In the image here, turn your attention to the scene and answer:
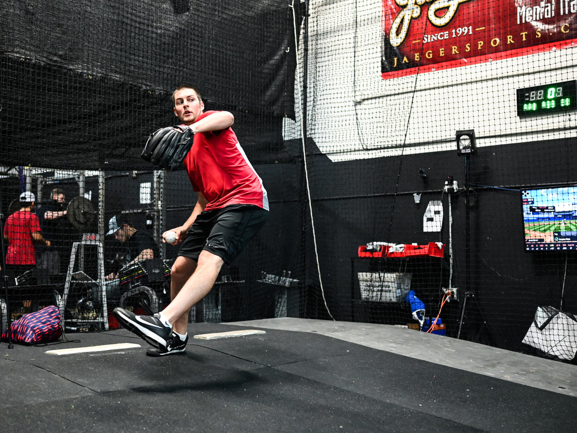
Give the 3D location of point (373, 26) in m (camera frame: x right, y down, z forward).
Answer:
(0.98, -2.21, 6.04)

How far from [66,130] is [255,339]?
2.42m

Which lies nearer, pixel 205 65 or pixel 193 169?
pixel 193 169

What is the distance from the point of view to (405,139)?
19.2 feet

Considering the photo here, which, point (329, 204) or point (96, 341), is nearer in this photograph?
point (96, 341)

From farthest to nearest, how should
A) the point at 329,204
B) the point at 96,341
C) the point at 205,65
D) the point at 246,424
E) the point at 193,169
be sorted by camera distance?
1. the point at 329,204
2. the point at 205,65
3. the point at 96,341
4. the point at 193,169
5. the point at 246,424

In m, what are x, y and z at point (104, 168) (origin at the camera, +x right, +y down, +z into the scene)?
(-1.63, -0.42, 4.60)

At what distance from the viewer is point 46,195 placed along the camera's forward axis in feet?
19.3

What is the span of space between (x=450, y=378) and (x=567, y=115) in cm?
345

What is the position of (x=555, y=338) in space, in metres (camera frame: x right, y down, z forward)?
(2.51, 1.14, 4.88)

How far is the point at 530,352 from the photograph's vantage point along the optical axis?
5.07 m

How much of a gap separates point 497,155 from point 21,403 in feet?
16.1

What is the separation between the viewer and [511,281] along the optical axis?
5286 mm

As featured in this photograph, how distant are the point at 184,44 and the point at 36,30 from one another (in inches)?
52.0

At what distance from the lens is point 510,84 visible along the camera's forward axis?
5.37 metres

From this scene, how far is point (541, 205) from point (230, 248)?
147 inches

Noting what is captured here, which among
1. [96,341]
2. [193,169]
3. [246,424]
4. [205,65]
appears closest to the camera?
[246,424]

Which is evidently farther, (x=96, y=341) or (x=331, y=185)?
(x=331, y=185)

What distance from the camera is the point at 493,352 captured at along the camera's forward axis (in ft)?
12.4

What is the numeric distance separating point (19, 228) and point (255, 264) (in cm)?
228

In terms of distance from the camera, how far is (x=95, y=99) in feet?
14.7

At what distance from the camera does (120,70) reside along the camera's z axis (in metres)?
4.54

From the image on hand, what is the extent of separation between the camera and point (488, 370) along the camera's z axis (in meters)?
3.22
